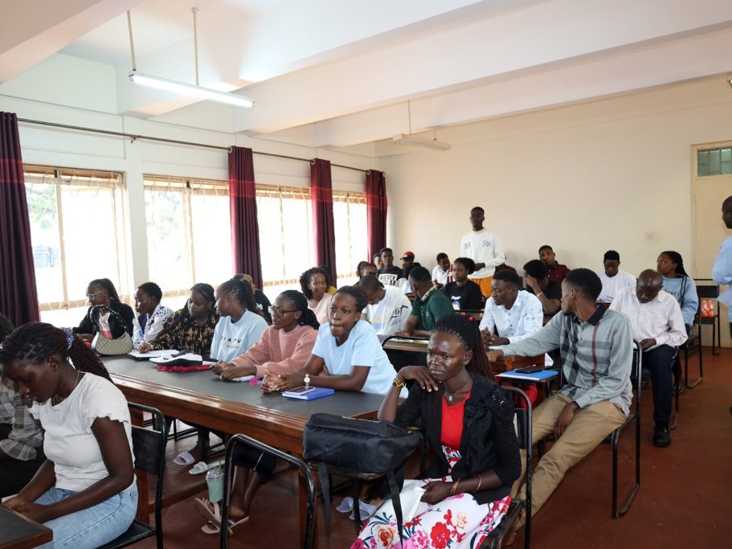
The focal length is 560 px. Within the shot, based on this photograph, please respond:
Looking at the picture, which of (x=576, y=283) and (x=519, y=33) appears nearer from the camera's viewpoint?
(x=576, y=283)

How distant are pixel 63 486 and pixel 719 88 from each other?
845 cm

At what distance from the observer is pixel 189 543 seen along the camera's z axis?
2736 millimetres

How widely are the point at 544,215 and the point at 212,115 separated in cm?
527

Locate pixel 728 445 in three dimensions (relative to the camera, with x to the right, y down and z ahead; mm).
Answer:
(2477, 1169, 3796)

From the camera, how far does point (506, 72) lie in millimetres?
5421

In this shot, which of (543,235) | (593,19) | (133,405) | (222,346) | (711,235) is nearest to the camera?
(133,405)

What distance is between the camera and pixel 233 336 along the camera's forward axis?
3826 millimetres

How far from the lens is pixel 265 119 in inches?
299

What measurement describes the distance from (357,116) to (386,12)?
4433mm

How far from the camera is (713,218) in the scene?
7.42 metres

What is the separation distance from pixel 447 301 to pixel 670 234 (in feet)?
15.5

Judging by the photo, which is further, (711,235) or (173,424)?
(711,235)

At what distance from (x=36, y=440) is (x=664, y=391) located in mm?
3857

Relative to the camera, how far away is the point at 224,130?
25.8 ft

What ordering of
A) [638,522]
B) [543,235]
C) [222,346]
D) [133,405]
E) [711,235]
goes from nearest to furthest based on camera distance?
1. [133,405]
2. [638,522]
3. [222,346]
4. [711,235]
5. [543,235]

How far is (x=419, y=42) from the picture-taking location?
6.02m

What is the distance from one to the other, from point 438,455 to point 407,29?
11.4 feet

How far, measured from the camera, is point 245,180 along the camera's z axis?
26.0ft

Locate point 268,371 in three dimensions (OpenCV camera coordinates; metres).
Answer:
(-0.51, 0.51, 2.91)

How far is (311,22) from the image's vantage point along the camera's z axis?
495 centimetres

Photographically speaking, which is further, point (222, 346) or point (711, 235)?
point (711, 235)

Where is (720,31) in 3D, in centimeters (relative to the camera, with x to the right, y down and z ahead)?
(352, -241, 551)
